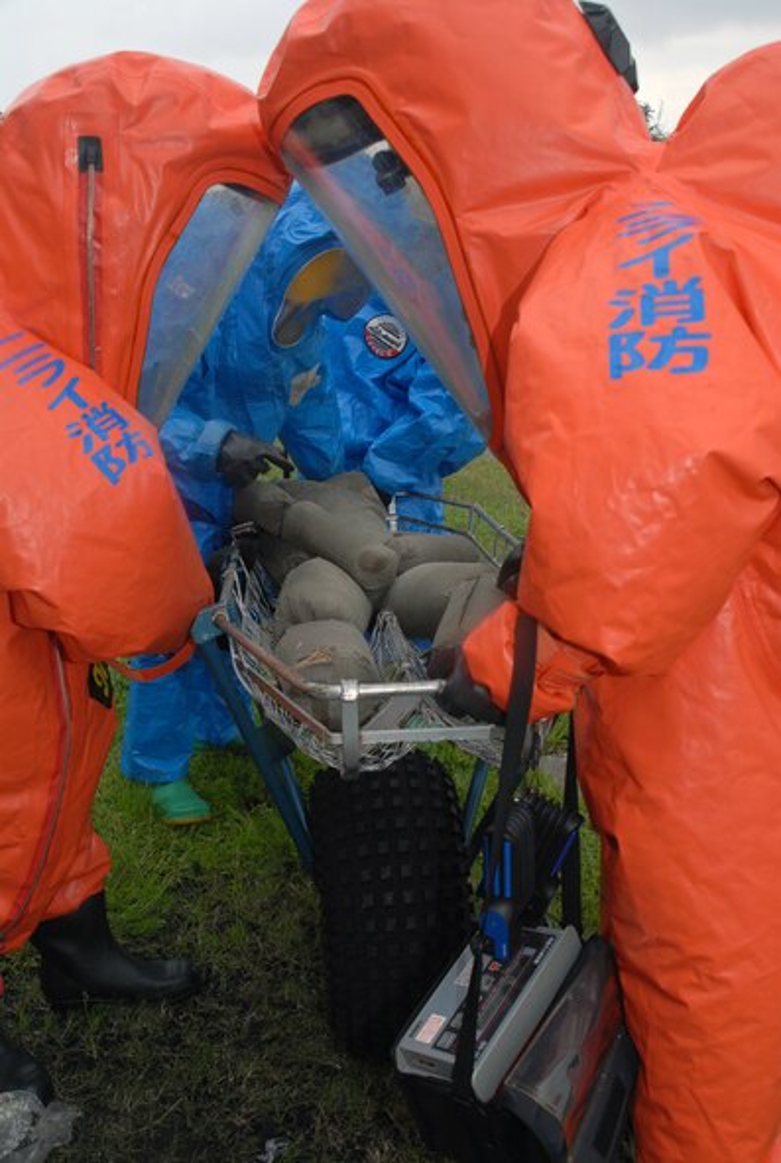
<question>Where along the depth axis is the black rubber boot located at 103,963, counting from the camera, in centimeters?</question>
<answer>about 286.5 centimeters</answer>
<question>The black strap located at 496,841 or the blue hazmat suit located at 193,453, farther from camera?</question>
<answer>the blue hazmat suit</answer>
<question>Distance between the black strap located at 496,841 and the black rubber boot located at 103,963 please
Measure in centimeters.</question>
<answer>about 102.6 centimeters</answer>
